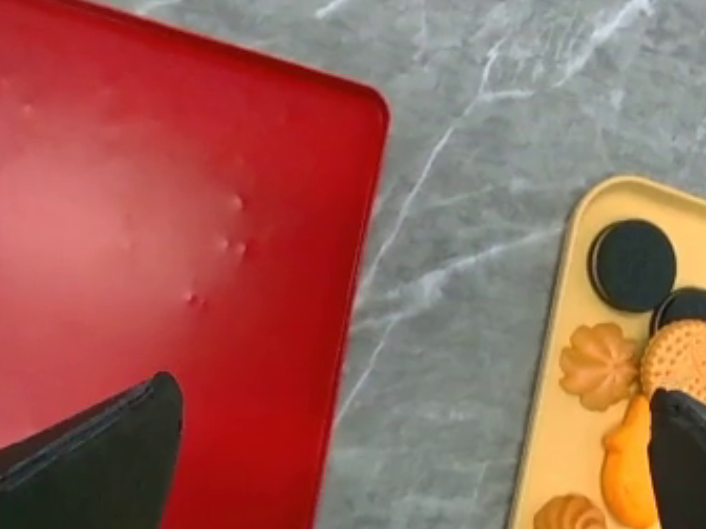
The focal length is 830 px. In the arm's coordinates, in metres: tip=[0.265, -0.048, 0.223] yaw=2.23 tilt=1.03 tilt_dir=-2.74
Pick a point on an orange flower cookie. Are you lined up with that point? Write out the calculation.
Orange flower cookie: at (599, 368)
Spot straight below the gripper: (237, 393)
Offset right in the image ≈ 0.167 m
Offset up in the image ≈ 0.013 m
Image right, in the arm's axes = (cos(yaw), sin(yaw)) = (cos(2.23), sin(2.23)) = (-0.612, 0.790)
Image up, in the arm's axes = (-sin(yaw), cos(yaw)) = (-0.790, -0.612)
Move = offset right * image right + offset up * image up = 0.167 * (-0.612, 0.790) + 0.013 * (-0.790, -0.612) = (-0.112, 0.124) m
Goal = tip + move = (0.265, -0.048) + (-0.112, 0.124) = (0.153, 0.076) m
Distance to move = sqrt((-0.112)^2 + 0.124^2) = 0.167 m
Lined up (within 0.02 m)? 0.167 >= 0.02, so no
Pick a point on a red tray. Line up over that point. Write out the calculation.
Red tray: at (76, 200)
Spot straight below the gripper: (237, 393)
Offset right in the image ≈ -0.066 m
Offset up in the image ≈ 0.076 m
Image right, in the arm's axes = (cos(yaw), sin(yaw)) = (cos(2.23), sin(2.23)) = (-0.612, 0.790)
Image up, in the arm's axes = (-sin(yaw), cos(yaw)) = (-0.790, -0.612)
Move = offset right * image right + offset up * image up = -0.066 * (-0.612, 0.790) + 0.076 * (-0.790, -0.612) = (-0.020, -0.099) m
Goal = tip + move = (0.265, -0.048) + (-0.020, -0.099) = (0.245, -0.147) m
Distance to move = sqrt((-0.020)^2 + (-0.099)^2) = 0.101 m
Lined up before moving (within 0.02 m)? 0.101 >= 0.02, so no
